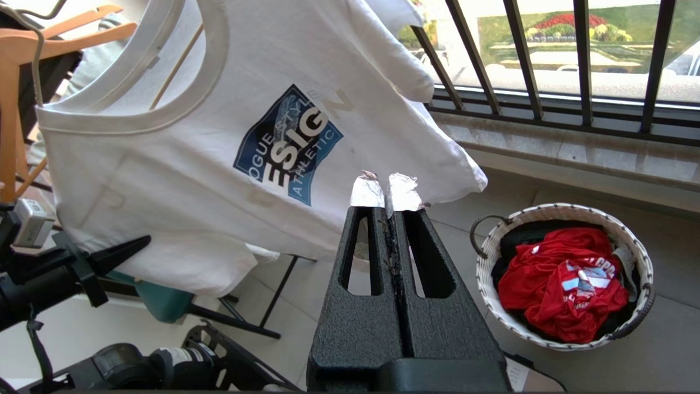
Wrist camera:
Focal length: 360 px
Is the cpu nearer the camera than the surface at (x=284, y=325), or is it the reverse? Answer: not in frame
distance camera the surface at (x=585, y=16)
(Unit: inches) Write numbers in words. Answer: thirty-two inches
What's the distance between the surface at (x=659, y=288) and the red garment at (x=558, y=287)? (Unit: inches) Write numbers in words. Answer: sixteen inches
